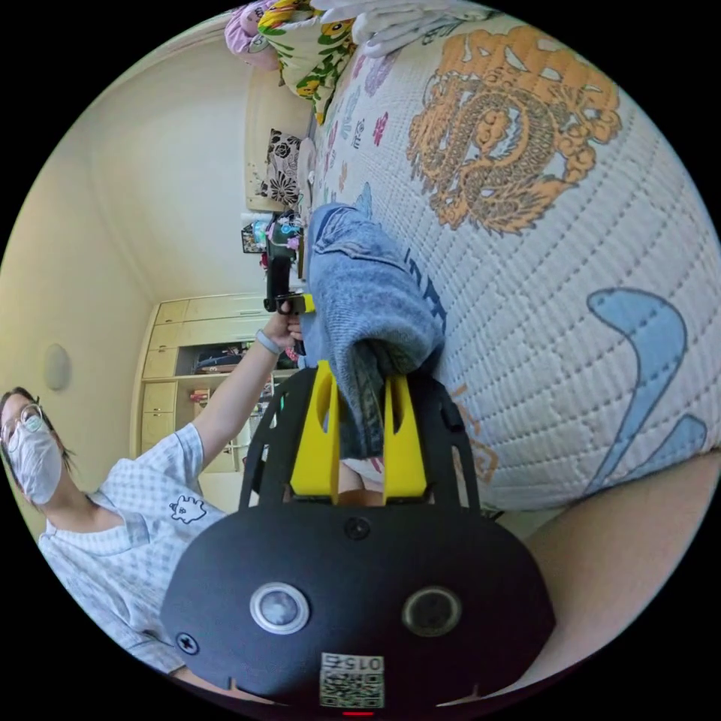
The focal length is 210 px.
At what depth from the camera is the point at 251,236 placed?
226.8cm

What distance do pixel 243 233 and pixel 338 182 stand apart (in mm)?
2690

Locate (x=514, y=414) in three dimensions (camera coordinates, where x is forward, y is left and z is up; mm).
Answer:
(88, -78, -25)

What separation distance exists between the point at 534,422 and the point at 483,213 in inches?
4.49

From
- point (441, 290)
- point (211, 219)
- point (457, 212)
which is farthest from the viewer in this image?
point (211, 219)

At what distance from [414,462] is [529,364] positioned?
0.069 metres

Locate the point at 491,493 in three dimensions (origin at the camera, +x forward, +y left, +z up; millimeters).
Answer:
(108, -87, -85)

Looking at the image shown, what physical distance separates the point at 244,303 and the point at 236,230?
131.6cm

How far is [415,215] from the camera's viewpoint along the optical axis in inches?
5.96

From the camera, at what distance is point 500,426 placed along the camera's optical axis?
3.83 inches

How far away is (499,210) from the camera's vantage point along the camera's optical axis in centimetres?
7.9

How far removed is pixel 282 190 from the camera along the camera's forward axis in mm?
1547

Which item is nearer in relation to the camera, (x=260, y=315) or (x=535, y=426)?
(x=535, y=426)

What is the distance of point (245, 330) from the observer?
313.4 cm

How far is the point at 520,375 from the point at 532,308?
0.106 feet

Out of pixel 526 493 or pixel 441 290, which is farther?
pixel 441 290

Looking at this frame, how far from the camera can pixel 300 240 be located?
205.2cm

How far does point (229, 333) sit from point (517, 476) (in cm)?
377.2

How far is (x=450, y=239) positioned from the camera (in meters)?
0.121

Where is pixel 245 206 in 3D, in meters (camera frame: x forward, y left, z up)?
(1.926, 1.416, 1.951)

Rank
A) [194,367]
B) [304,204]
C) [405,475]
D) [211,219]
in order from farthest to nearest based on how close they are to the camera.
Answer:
[194,367]
[211,219]
[304,204]
[405,475]

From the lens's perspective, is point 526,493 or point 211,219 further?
point 211,219

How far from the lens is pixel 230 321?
3.121 meters
